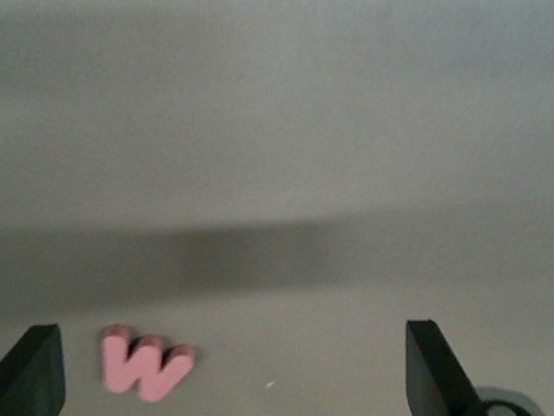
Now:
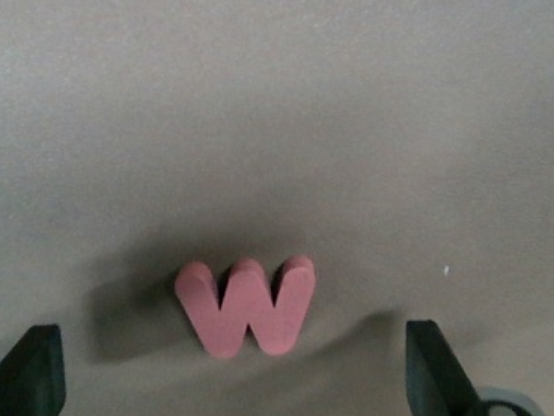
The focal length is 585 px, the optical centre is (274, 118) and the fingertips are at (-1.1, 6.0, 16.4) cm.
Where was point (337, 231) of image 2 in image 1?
[216, 339]
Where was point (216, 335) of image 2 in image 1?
[118, 378]
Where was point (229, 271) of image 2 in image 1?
[139, 339]
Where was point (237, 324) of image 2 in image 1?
[133, 375]
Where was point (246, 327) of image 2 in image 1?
[137, 379]
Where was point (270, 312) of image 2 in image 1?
[155, 375]
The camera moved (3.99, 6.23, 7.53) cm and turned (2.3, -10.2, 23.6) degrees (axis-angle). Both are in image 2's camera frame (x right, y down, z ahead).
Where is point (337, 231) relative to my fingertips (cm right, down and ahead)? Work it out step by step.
Same point in image 1: (216, 339)
Lens distortion: small
Corrected for the turn = (216, 339) rotated by (-2.3, 10.2, -23.6) degrees = (418, 352)
Disparity in y = 352 - 231 = 121 px
Pixels from centre = 352 - 118 = 234 px
Depth = (focal length × move down - pixels from centre × move ahead) / disparity = (585 × 6.23 - 234 × 7.53) / 121 = (3644.55 - 1762.02) / 121 = 1882.53 / 121 = 15.6 cm
Right of the camera = (x - centre x) × depth / focal length = (337 - 274) × 15.6 / 585 = 1.7 cm
Down from the camera = (y - centre y) × depth / focal length = (231 - 118) × 15.6 / 585 = 3.0 cm
Offset = (right, down, depth) - fingertips = (1.7, 3.0, 15.6) - (-1.1, 6.0, 16.4) = (2.8, -3.0, -0.8) cm
Between the fingers? no
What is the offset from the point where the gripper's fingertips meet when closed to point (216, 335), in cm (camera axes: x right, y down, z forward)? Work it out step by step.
Same point in image 1: (118, 378)
Lens distortion: small
Corrected for the turn = (118, 378) rotated by (-2.3, 10.2, -23.6) degrees = (342, 422)
Disparity in x = 342 - 216 = 126 px
Pixels from centre = 342 - 274 = 68 px
Depth = (focal length × move right - pixels from centre × move ahead) / disparity = (585 × 3.99 - 68 × 7.53) / 126 = (2334.15 - 512.04) / 126 = 1822.11 / 126 = 14.5 cm
Right of the camera = (x - centre x) × depth / focal length = (216 - 274) × 14.5 / 585 = -1.4 cm
Down from the camera = (y - centre y) × depth / focal length = (335 - 118) × 14.5 / 585 = 5.4 cm
Offset = (right, down, depth) - fingertips = (-1.4, 5.4, 14.5) - (-1.1, 6.0, 16.4) = (-0.3, -0.6, -1.9) cm
Between the fingers? yes
